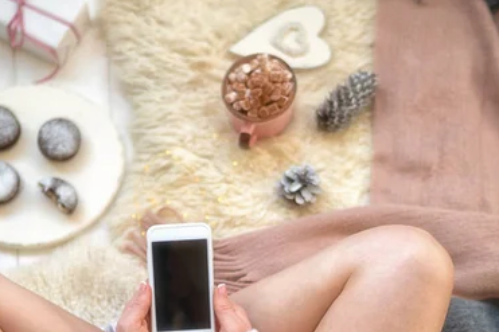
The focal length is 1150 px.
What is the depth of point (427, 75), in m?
1.43
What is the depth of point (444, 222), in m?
1.34
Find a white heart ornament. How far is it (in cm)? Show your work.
Location: (289, 38)
Opposite edges: (230, 47), (324, 40)
Size in pixels = √((324 − 230)² + (47 − 40)²) = 94 px
True size ≈ 11.9 cm
Distance = focal length × true size ÷ size in pixels = 1150 × 11.9 ÷ 94 = 145.6 cm
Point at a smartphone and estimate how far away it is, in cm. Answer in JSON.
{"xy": [180, 282], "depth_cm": 120.9}
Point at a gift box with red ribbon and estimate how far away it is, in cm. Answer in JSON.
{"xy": [35, 12], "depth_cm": 143.0}
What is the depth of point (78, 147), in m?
1.41
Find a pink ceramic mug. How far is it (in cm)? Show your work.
Location: (258, 125)
Opposite edges: (254, 55), (260, 137)
Size in pixels = √((260 − 254)² + (137 − 55)²) = 82 px
True size ≈ 9.9 cm
Distance = focal length × true size ÷ size in pixels = 1150 × 9.9 ÷ 82 = 138.8 cm
